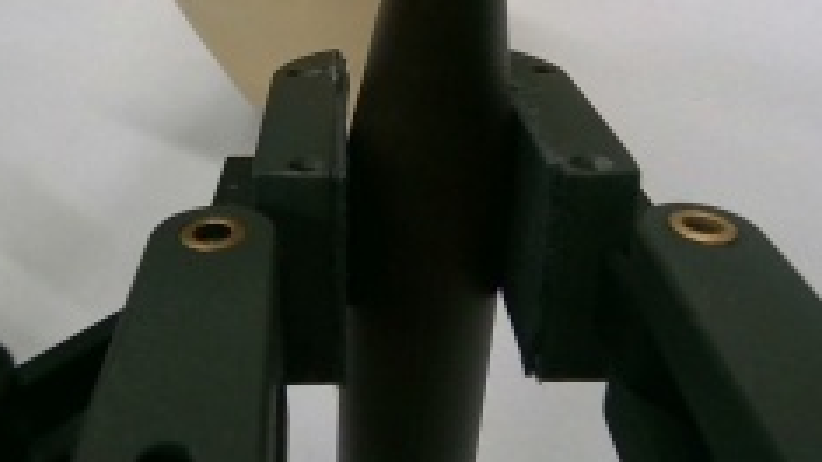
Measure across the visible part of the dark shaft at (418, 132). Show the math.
True size ~ 1.8 cm
Endpoints: (355, 130), (509, 135)
Apparent size = sqrt((509 - 355)**2 + (135 - 130)**2) = 154 px
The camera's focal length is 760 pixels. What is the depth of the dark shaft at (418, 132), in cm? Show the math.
Distance = focal length * true size / apparent size = 760 * 1.8 / 154 = 8.9 cm
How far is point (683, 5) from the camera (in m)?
0.267
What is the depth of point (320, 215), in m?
0.077
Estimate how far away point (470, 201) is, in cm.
8.7
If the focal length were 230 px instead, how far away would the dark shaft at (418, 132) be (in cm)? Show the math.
Distance = focal length * true size / apparent size = 230 * 1.8 / 154 = 2.7 cm
